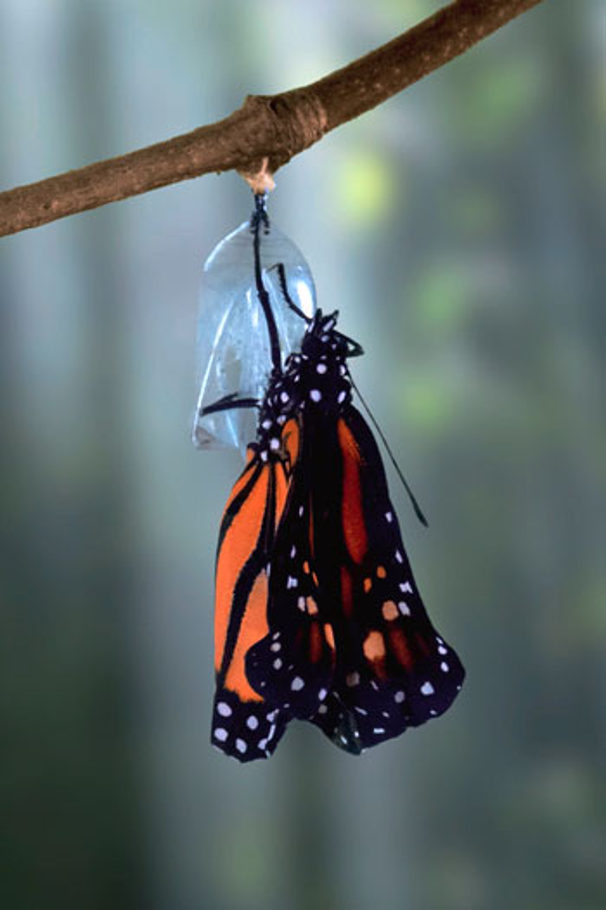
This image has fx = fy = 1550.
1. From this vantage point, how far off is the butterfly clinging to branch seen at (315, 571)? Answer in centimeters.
Approximately 16.2cm.
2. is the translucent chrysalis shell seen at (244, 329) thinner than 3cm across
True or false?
True.
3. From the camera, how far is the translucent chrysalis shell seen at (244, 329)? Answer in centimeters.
Approximately 17.3cm.
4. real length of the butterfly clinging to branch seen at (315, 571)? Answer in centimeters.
Approximately 5.6cm.
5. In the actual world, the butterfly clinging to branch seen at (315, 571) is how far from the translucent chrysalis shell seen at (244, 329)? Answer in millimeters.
Approximately 30mm.
